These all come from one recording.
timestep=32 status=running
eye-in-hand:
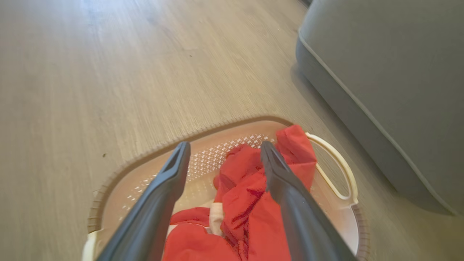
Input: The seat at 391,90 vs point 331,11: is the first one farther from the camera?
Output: no
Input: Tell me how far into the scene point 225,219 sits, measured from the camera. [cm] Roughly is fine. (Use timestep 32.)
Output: Depth: 27 cm.
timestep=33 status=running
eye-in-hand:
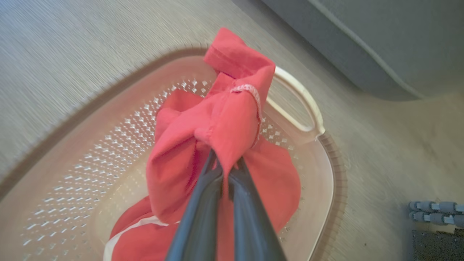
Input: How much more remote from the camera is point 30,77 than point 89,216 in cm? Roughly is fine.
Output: It's 7 cm farther away.
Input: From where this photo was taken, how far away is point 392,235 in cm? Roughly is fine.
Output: It's 37 cm away.
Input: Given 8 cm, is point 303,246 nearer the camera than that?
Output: no
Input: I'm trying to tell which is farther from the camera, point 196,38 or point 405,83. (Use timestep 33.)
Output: Point 196,38, by depth.
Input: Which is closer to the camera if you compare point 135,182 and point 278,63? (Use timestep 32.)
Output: Point 135,182 is the nearer one.
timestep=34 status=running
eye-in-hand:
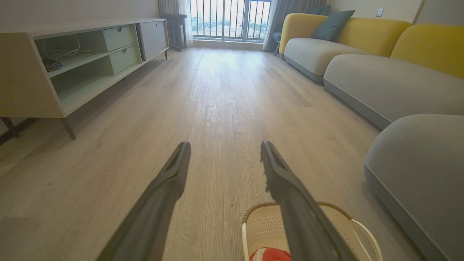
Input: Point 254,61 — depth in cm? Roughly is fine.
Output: I'd estimate 272 cm.
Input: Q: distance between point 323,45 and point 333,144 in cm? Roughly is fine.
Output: roughly 147 cm
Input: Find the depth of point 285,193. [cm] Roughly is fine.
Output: About 8 cm from the camera.
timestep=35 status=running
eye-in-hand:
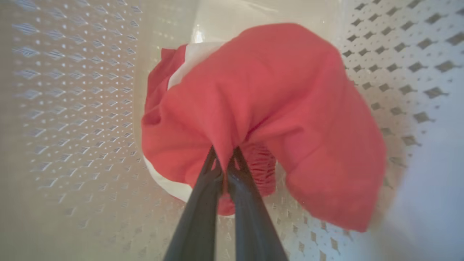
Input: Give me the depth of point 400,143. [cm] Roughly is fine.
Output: 10 cm, roughly.
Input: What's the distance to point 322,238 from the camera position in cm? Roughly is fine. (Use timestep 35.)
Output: Point 322,238 sits about 13 cm away.
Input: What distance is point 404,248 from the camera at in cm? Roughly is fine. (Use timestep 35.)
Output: I'd say 9 cm.
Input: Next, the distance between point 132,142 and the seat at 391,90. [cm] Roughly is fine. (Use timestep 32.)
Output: approx 55 cm
